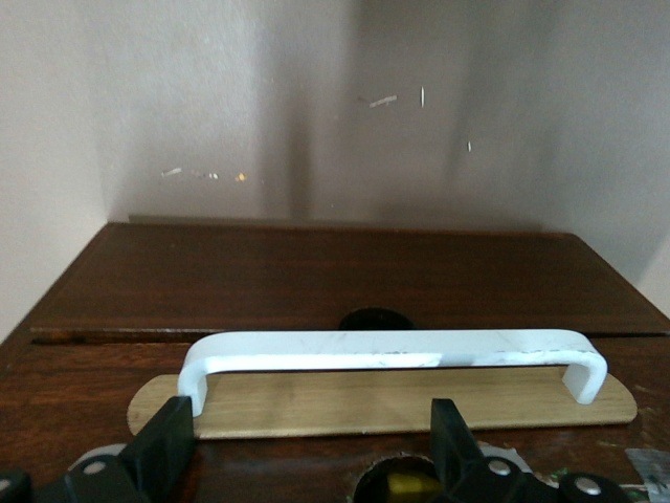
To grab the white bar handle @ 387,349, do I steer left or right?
right
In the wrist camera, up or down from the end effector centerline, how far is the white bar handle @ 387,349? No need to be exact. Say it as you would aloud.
thirty millimetres up
